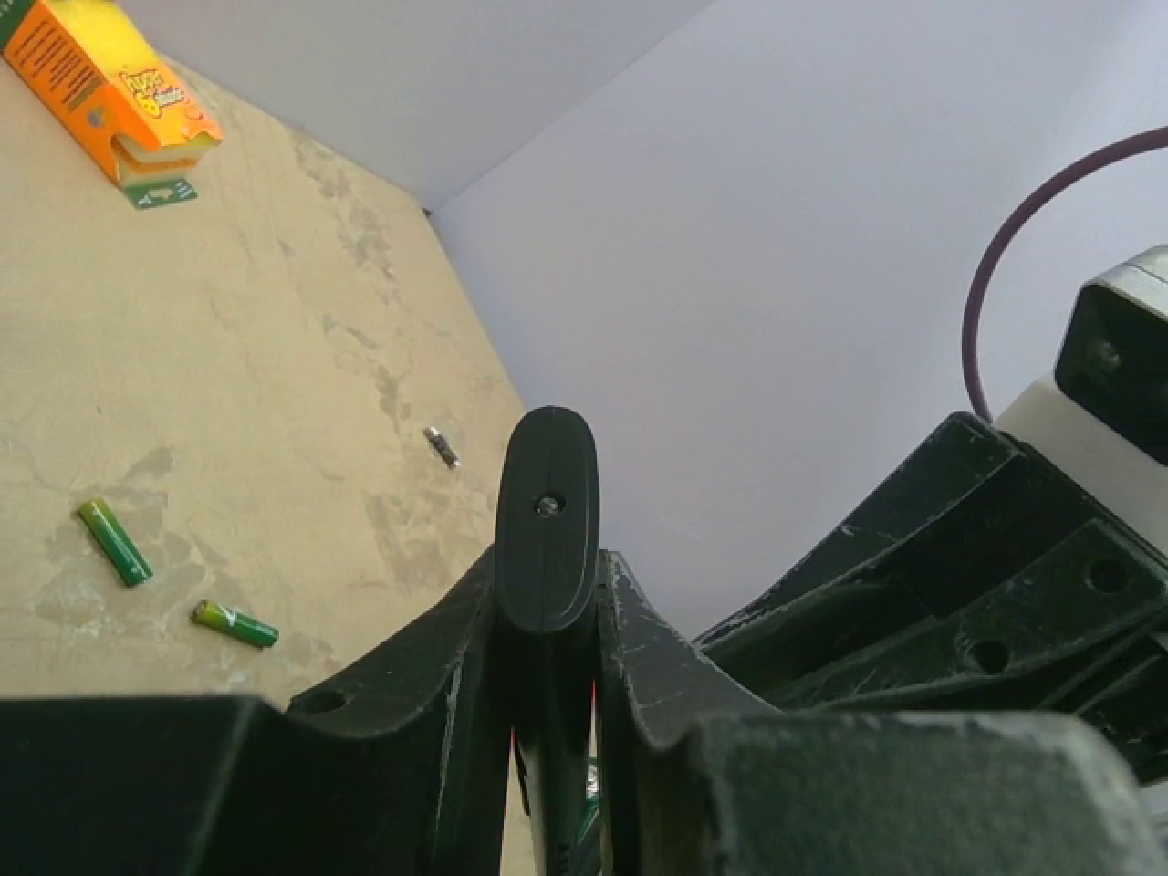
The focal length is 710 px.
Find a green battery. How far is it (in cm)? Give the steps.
Location: (95, 511)
Opposite edges: (88, 502), (141, 581)
Size in pixels = sqrt((141 - 88)^2 + (581 - 502)^2) = 95 px
Real size ≈ 4.2 cm
Depth = focal length * real size / size in pixels = 710 * 4.2 / 95 = 31.4 cm
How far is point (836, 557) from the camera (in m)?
0.190
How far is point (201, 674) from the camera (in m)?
0.329
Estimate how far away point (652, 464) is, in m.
0.872
